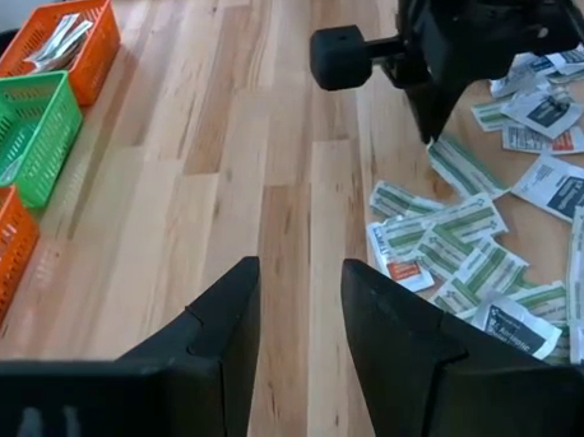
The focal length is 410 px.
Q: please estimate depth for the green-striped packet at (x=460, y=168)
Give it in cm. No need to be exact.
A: 34 centimetres
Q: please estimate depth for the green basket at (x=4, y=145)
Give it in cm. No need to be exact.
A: 47 centimetres
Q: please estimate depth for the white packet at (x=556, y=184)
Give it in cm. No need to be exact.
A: 32 centimetres
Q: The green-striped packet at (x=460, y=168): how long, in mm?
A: 60 millimetres
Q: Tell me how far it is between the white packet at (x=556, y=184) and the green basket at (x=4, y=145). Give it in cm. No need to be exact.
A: 55 centimetres
